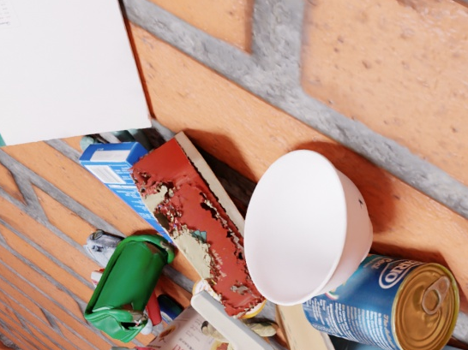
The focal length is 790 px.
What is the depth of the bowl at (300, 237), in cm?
61.0
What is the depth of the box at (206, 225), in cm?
73.2
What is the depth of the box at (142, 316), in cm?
116.2
